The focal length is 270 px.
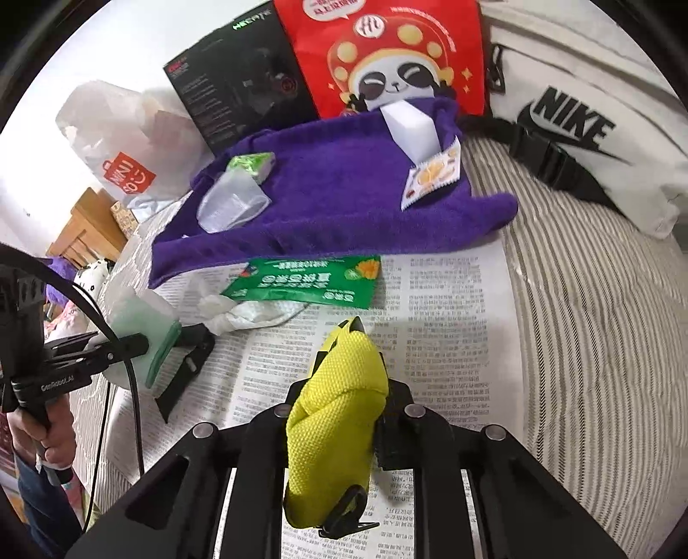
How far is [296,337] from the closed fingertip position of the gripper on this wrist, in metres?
0.068

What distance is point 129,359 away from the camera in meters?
0.157

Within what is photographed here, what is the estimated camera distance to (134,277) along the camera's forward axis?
315 millimetres

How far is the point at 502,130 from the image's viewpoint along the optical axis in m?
0.239

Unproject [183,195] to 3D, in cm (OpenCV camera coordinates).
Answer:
(-31.1, -18.1, 40.0)

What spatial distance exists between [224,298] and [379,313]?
0.384 feet

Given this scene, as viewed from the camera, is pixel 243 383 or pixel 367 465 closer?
pixel 367 465

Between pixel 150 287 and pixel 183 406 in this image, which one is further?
pixel 150 287

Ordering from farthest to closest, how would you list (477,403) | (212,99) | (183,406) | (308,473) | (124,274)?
(124,274) → (212,99) → (183,406) → (477,403) → (308,473)

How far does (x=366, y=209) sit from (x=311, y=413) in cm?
19.2

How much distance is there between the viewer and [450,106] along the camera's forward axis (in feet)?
0.800

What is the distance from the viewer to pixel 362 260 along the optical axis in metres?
0.200

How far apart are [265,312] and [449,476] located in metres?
0.163

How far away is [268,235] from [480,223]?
6.28 inches

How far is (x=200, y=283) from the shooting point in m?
0.248

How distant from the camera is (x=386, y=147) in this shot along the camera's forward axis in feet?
0.918

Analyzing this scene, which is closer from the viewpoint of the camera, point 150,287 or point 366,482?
point 366,482

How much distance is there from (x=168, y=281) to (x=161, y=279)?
0.014m

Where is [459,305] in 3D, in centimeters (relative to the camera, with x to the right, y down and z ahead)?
(7.2, 0.8, 16.4)

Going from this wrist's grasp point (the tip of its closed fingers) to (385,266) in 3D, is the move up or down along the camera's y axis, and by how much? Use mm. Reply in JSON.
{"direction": "up", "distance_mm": 56}

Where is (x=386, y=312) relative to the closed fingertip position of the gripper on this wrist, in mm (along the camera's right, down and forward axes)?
(24, -23, 47)

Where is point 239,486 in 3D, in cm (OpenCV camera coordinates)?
(-2.7, 4.7, 4.7)

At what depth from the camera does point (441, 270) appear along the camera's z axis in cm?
18.1

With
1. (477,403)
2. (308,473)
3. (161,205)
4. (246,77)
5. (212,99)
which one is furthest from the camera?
(161,205)

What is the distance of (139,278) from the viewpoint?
1.003ft

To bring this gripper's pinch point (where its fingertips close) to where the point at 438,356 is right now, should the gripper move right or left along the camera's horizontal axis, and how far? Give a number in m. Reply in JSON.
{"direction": "right", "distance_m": 0.053}

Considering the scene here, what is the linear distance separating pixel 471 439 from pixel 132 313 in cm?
25.0
